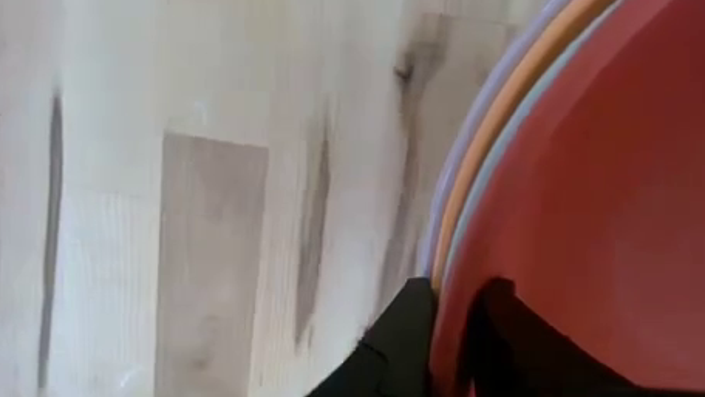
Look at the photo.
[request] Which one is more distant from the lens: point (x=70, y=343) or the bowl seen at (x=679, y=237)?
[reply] Point (x=70, y=343)
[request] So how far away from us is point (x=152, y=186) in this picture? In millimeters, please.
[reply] 201 mm
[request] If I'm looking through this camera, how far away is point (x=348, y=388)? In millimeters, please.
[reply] 60 mm
